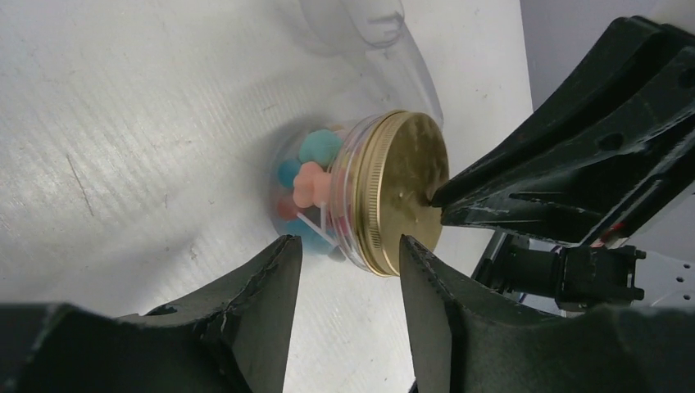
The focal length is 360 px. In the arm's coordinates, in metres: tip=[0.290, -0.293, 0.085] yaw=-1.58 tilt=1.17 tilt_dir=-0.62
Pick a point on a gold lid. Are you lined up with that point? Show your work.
Gold lid: pixel (404, 165)
Where the gripper would land if it went straight down: (253, 231)
Error right in the image ~ 0.032 m
Error up in the image ~ 0.033 m
Image right, in the arm's axes = (cos(yaw), sin(yaw)) = (cos(-1.58), sin(-1.58)) = (-0.009, -1.000)
Image up, in the arm's axes = (-sin(yaw), cos(yaw)) = (1.000, -0.009)
Move = error right * image right + error up * image up = 0.032 * (-0.009, -1.000) + 0.033 * (1.000, -0.009) = (0.033, -0.032) m
New position = tip + move = (0.290, -0.293) + (0.033, -0.032) = (0.323, -0.325) m
Distance to move = sqrt(0.033**2 + (-0.032)**2) = 0.046 m
Lined up (within 0.02 m)? 0.046 >= 0.02, so no
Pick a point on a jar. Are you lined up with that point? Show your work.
Jar: pixel (361, 171)
Where the gripper would land if it went straight down: (253, 231)
Error right in the image ~ 0.012 m
Error up in the image ~ 0.030 m
Image right, in the arm's axes = (cos(yaw), sin(yaw)) = (cos(-1.58), sin(-1.58)) = (-0.009, -1.000)
Image up, in the arm's axes = (-sin(yaw), cos(yaw)) = (1.000, -0.009)
Move = error right * image right + error up * image up = 0.012 * (-0.009, -1.000) + 0.030 * (1.000, -0.009) = (0.030, -0.012) m
New position = tip + move = (0.290, -0.293) + (0.030, -0.012) = (0.320, -0.305) m
Distance to move = sqrt(0.030**2 + (-0.012)**2) = 0.032 m
Lined up (within 0.02 m)? 0.032 >= 0.02, so no
